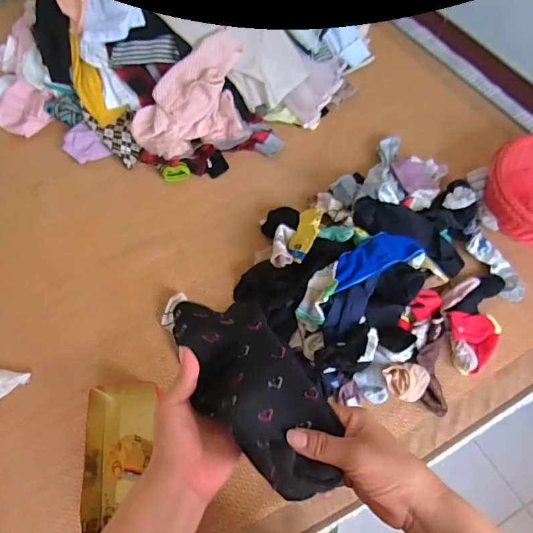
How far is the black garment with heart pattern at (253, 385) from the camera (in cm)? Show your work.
Edge pixels: (175, 294), (332, 490)
Physical size ≈ 23.6 cm
Apparent size = sqrt((332 - 175)^2 + (490 - 294)^2) = 251 px
Focal length ≈ 410 px
Distance = focal length * physical size / apparent size = 410 * 23.6 / 251 = 38.5 cm
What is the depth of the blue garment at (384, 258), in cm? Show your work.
Edge pixels: (334, 289), (424, 250)
Physical size ≈ 19.3 cm
Apparent size = sqrt((424 - 334)^2 + (289 - 250)^2) = 98 px
Distance = focal length * physical size / apparent size = 410 * 19.3 / 98 = 80.7 cm
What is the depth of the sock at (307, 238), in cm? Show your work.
Edge pixels: (316, 207), (294, 262)
Physical size ≈ 12.8 cm
Apparent size = sqrt((316 - 294)^2 + (262 - 207)^2) = 59 px
Distance = focal length * physical size / apparent size = 410 * 12.8 / 59 = 88.9 cm
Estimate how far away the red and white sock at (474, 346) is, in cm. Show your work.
Edge pixels: (474, 314), (473, 374)
Physical size ≈ 11.9 cm
Apparent size = sqrt((474 - 473)^2 + (374 - 314)^2) = 60 px
Distance = focal length * physical size / apparent size = 410 * 11.9 / 60 = 81.3 cm
